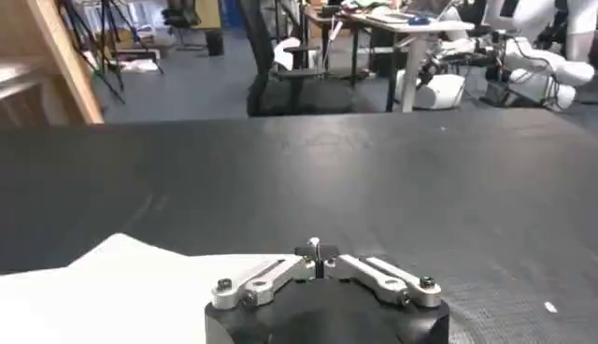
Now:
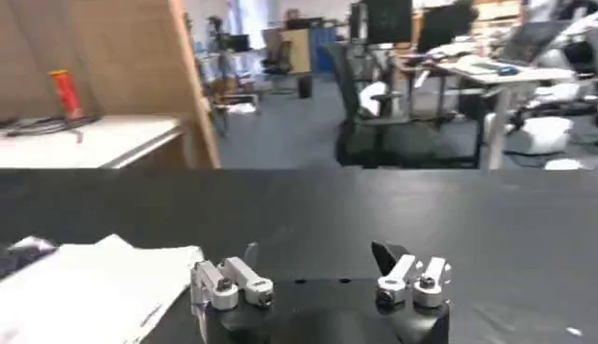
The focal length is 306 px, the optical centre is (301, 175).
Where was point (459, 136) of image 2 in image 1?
[372, 93]
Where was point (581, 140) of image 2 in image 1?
[472, 96]
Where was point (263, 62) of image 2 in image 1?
[164, 12]
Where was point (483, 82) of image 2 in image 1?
[396, 31]
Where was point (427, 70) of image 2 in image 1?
[341, 22]
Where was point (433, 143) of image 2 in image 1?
[349, 97]
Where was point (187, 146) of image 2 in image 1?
[47, 101]
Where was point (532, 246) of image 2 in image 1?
[473, 194]
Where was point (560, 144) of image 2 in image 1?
[457, 99]
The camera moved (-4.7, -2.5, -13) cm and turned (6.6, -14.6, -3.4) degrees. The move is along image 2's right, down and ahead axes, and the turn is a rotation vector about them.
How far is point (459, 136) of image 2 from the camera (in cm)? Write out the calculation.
Match in image 1: (372, 93)
Lens distortion: small
Without the rotation = (372, 93) rotated by (-6.6, 14.6, 3.4) degrees = (463, 131)
Shift in y = 131 - 136 = -5 px, too small to triangulate
Depth ≈ 306.5 cm
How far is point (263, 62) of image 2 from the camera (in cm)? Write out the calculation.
Match in image 1: (164, 12)
Lens distortion: small
Without the rotation = (164, 12) rotated by (-6.6, 14.6, 3.4) degrees = (262, 60)
Shift in y = 60 - 62 = -2 px, too small to triangulate
Depth ≈ 668.5 cm
